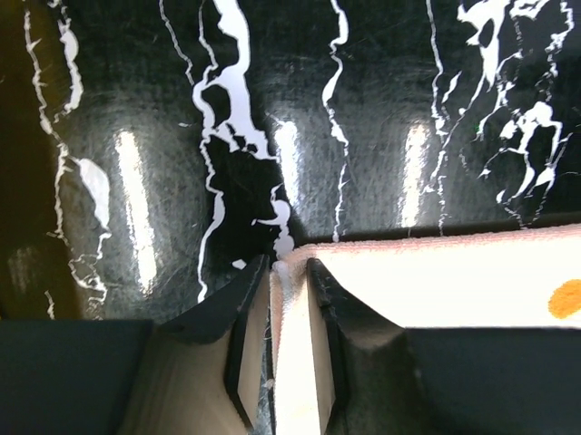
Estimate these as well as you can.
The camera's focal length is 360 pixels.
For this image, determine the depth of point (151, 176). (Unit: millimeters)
130 mm
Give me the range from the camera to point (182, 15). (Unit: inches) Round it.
4 in
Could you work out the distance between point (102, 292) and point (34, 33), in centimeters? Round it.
9 cm
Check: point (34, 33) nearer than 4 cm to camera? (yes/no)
No
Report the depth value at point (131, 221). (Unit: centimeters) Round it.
13 cm
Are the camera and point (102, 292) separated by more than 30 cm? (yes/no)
No
